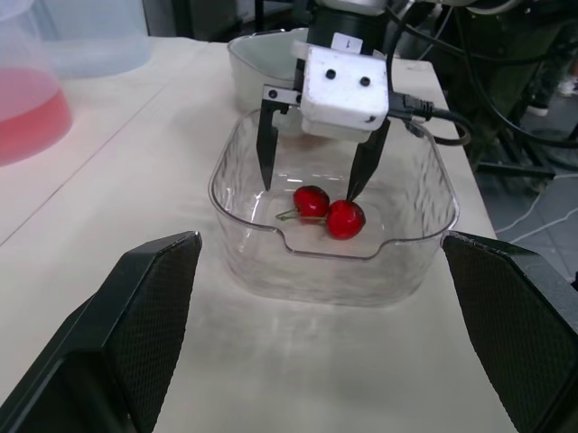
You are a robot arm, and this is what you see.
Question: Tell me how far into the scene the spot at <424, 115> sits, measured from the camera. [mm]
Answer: 221

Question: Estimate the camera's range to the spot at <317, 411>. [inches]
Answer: 7.6

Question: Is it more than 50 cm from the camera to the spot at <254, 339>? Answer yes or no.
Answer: No.

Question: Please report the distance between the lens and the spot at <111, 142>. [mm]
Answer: 396

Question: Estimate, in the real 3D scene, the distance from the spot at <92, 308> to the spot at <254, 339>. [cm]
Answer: 17.5

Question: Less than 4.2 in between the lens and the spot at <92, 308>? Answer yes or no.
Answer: Yes.

